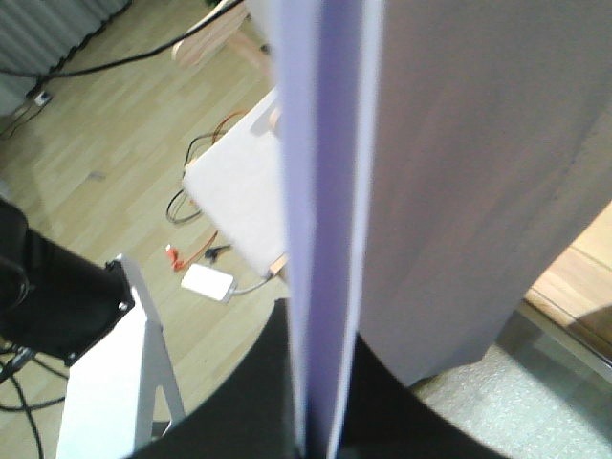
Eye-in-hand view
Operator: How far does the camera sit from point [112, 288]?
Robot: 0.500 meters
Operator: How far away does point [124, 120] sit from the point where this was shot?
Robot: 2.908 meters
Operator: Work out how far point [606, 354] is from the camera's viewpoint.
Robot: 0.279 meters
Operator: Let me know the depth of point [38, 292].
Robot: 0.429 meters
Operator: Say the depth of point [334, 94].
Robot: 0.076 meters
